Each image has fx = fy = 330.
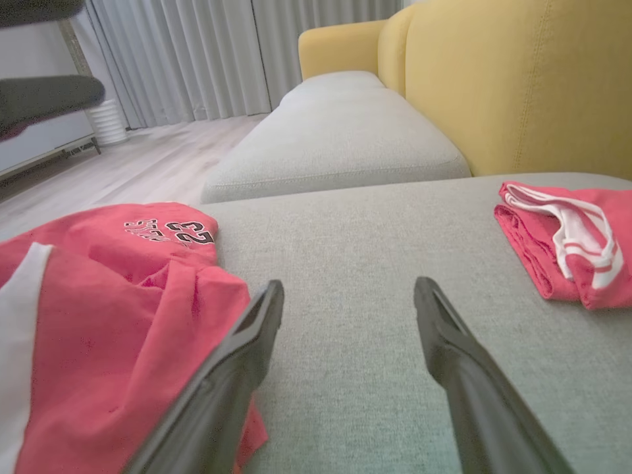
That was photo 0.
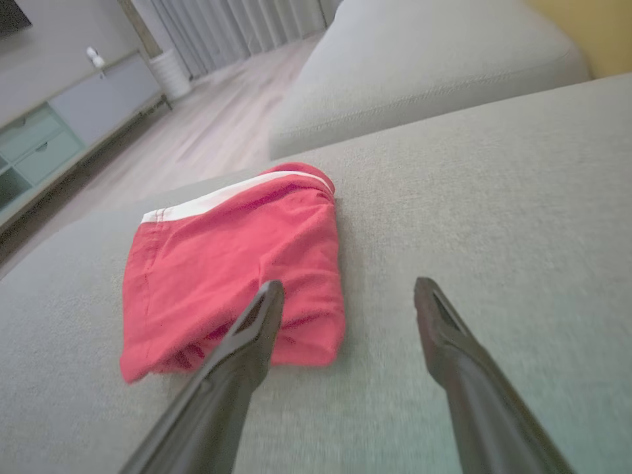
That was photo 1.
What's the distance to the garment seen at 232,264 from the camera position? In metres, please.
0.219 meters

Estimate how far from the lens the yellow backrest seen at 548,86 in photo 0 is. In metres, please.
0.480 meters

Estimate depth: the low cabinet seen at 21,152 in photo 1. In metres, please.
1.932 meters

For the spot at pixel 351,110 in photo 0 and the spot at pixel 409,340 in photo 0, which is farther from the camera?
The spot at pixel 351,110 in photo 0

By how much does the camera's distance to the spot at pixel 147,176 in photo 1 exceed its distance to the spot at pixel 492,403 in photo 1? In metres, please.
1.873 meters

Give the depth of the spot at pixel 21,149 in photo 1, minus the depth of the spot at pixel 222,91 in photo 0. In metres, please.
-1.842 meters

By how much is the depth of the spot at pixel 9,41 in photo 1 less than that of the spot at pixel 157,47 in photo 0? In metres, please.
1.371 meters

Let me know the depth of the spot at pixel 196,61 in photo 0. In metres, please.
3.631 meters

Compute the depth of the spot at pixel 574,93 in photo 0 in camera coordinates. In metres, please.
0.473 meters

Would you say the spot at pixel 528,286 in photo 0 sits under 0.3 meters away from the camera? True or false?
True

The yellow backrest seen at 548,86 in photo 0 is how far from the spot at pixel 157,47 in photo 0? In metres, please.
4.035 meters

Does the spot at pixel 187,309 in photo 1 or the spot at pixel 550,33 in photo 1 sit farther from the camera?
The spot at pixel 550,33 in photo 1

